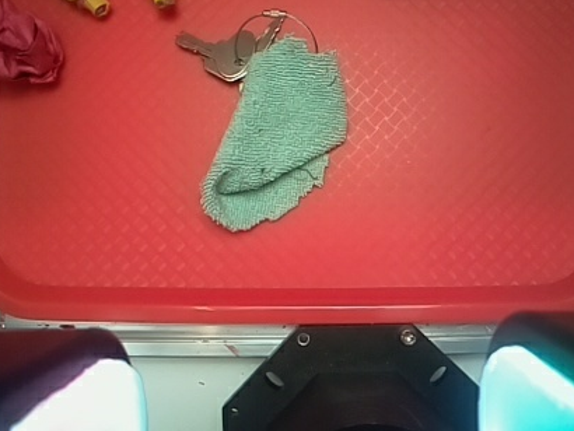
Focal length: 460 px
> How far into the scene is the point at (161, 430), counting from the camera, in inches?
About 12.1 inches
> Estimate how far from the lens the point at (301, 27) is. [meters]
About 0.299 meters
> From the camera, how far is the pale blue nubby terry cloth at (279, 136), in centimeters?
About 29.1 centimeters
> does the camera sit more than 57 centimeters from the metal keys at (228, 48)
No
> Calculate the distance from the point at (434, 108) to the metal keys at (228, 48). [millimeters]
About 141 millimeters
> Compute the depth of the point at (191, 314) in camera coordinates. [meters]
About 0.284 meters
